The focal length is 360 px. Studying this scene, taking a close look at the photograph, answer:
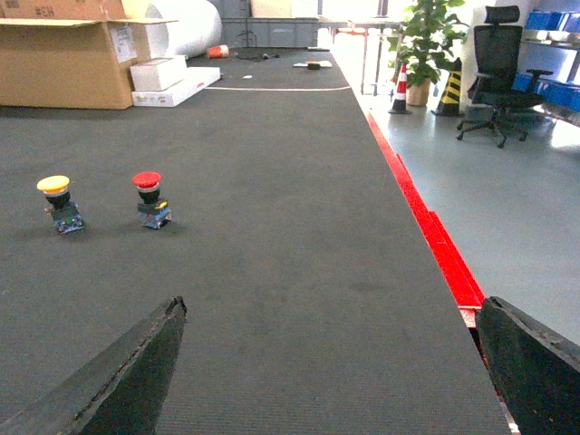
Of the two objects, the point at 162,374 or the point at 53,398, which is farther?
the point at 162,374

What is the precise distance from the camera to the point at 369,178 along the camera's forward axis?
0.717 meters

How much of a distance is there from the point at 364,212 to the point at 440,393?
1.080 ft

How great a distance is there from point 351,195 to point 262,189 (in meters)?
0.162

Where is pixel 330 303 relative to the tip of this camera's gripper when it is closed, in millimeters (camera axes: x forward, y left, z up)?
(310, -30, -65)

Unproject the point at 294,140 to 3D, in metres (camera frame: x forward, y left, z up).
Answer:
(0.912, 0.001, 0.212)

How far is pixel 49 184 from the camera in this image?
49.4 centimetres

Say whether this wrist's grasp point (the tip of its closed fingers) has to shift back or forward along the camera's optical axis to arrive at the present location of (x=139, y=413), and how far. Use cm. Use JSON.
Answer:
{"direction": "back", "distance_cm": 2.4}

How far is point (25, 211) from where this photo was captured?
1.919 feet

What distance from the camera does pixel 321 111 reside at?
1.152 meters

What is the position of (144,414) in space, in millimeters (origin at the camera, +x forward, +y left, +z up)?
(79, 33, -42)

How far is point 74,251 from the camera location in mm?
491

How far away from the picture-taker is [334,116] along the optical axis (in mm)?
1099

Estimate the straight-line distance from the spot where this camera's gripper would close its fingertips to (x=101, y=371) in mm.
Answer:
56

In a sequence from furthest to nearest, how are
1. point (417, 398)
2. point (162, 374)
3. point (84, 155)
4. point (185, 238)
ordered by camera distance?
point (84, 155) → point (185, 238) → point (417, 398) → point (162, 374)

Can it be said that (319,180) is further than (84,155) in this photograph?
No

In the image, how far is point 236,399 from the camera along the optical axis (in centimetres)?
31.2

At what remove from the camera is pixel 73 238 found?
0.517 meters

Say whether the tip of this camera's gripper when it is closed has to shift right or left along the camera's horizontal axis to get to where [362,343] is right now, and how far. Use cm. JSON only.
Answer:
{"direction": "right", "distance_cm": 5.7}

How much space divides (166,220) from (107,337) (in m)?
0.220

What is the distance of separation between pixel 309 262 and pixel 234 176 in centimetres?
32.0

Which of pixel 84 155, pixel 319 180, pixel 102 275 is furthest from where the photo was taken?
pixel 84 155

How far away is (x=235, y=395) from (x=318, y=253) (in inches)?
8.89

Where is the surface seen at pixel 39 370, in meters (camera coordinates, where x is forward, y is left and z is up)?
(0.334, 0.235, -0.133)

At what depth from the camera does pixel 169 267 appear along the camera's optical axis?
0.463 meters

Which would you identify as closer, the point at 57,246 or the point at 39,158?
the point at 57,246

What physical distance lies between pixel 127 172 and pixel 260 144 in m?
0.310
